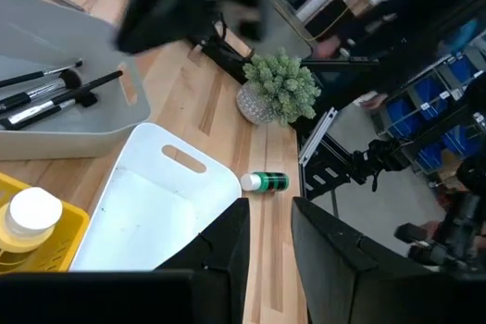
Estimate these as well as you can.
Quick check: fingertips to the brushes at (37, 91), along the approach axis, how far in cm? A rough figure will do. approx. 22 cm
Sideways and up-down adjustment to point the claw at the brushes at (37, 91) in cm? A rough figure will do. left by 23 cm and up by 2 cm
